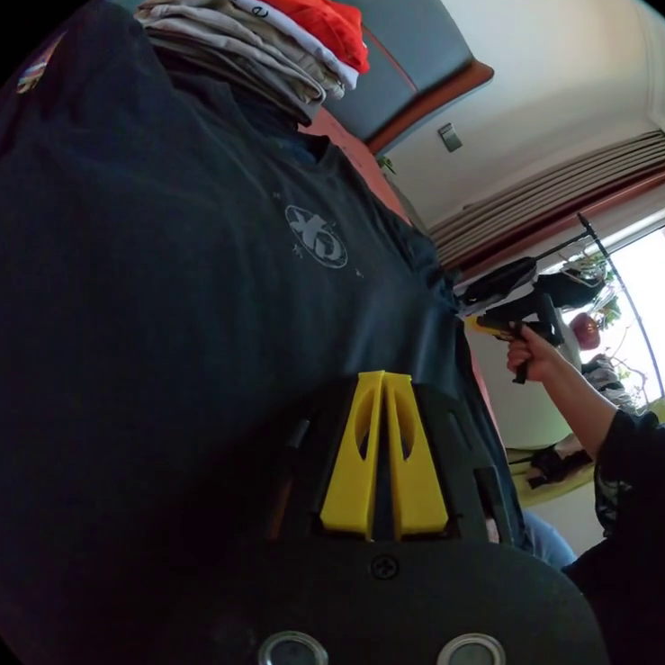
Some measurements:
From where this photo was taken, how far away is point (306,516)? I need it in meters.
0.058 meters
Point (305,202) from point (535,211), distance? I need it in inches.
96.7 inches
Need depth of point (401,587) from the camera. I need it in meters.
0.033 meters
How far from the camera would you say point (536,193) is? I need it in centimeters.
168.2 centimeters
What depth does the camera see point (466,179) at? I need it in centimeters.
194.4 centimeters
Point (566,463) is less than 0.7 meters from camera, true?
no
